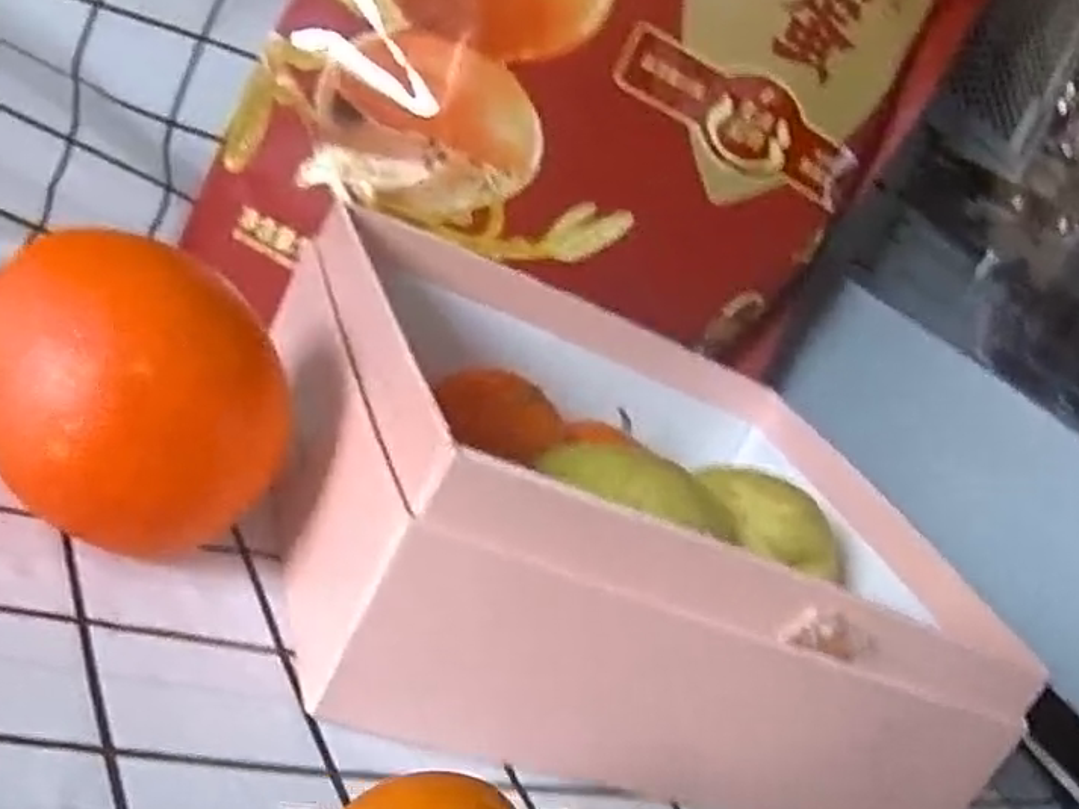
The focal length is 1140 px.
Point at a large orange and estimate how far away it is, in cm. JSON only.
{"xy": [123, 383], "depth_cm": 22.8}
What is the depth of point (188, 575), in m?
0.268
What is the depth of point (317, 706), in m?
0.239
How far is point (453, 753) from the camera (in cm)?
25.3
